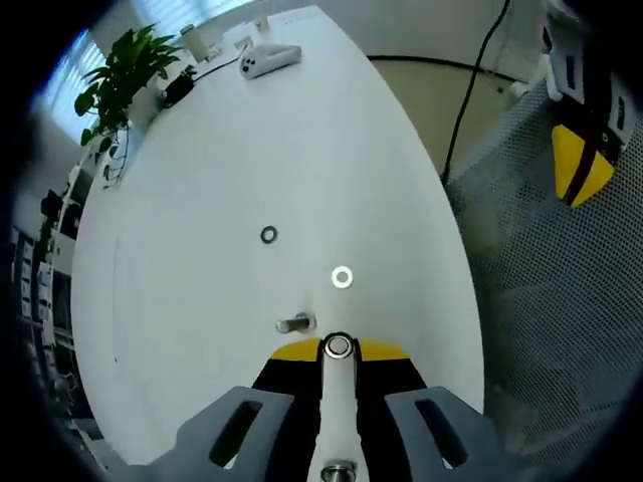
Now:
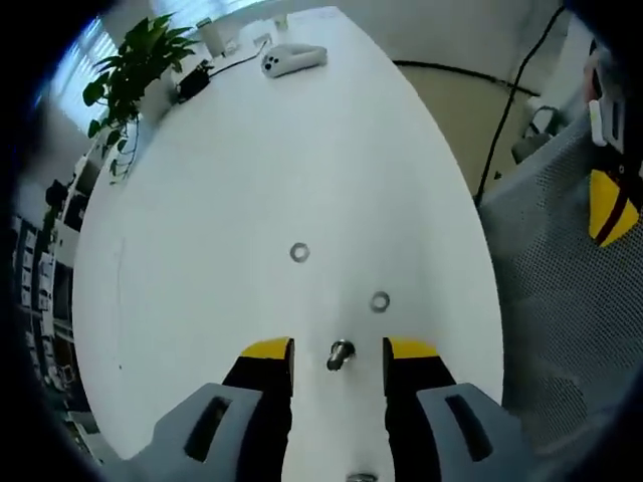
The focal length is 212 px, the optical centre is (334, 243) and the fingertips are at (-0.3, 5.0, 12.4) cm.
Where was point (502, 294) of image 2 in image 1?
[477, 281]
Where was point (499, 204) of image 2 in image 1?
[466, 180]
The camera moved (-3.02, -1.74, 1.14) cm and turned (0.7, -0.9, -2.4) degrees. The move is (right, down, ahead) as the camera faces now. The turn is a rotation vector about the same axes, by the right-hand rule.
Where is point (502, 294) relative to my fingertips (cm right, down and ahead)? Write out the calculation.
Match in image 1: (477, 281)
Lens distortion: too large to triangulate
Depth by eye ≈ 18.2 cm
Right of the camera ≈ 19.3 cm
Down from the camera ≈ 5.8 cm
Offset = (right, down, depth) - fingertips = (19.3, 5.8, 18.2) - (-0.3, 5.0, 12.4) = (19.6, 0.8, 5.8) cm
Would closing now pinch that exact spot? no
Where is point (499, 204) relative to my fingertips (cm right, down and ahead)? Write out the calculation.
Match in image 1: (466, 180)
Lens distortion: too large to triangulate
Depth by eye ≈ 17.3 cm
Right of the camera ≈ 17.6 cm
Down from the camera ≈ -4.2 cm
Offset = (right, down, depth) - fingertips = (17.6, -4.2, 17.3) - (-0.3, 5.0, 12.4) = (17.9, -9.2, 4.9) cm
Would closing now pinch that exact spot? no
